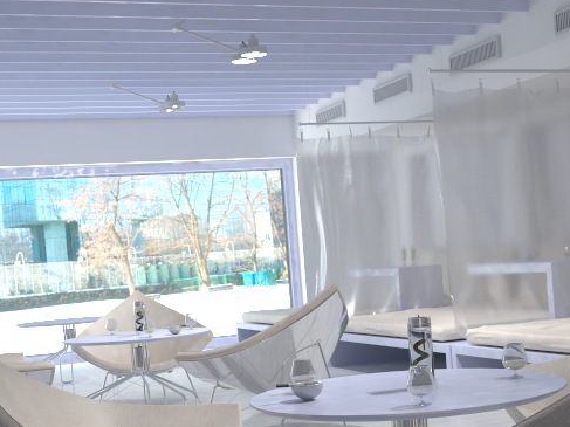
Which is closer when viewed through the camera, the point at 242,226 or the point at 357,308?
the point at 357,308

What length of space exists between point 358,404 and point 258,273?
10549 mm

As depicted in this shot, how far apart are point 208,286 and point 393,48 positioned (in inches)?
209

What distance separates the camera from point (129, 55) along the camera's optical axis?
7.94 m

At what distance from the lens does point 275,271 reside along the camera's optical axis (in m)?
13.1

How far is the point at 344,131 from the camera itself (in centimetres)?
1012

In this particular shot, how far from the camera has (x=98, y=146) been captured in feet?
35.0

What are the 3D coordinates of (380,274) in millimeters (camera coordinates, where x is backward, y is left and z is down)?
(-8581, -798, 506)

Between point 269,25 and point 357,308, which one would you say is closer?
point 269,25

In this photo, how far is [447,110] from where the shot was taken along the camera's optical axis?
634cm

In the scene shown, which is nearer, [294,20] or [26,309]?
[294,20]

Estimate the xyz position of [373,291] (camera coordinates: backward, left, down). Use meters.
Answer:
(-8.55, -0.74, 0.65)

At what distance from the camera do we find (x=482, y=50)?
7.64 meters

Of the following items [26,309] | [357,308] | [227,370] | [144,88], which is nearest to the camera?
[227,370]

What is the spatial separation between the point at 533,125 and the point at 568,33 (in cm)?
67

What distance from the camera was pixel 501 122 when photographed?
21.3 ft

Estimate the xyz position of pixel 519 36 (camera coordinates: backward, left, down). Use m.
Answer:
(-7.23, -1.62, -1.22)

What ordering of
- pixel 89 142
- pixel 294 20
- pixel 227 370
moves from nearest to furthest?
pixel 227 370
pixel 294 20
pixel 89 142

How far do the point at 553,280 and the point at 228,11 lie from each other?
2.69 metres

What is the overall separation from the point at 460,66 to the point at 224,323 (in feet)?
19.2

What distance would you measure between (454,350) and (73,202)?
7084 mm

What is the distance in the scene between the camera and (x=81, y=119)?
34.8 ft

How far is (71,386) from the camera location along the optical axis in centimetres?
835
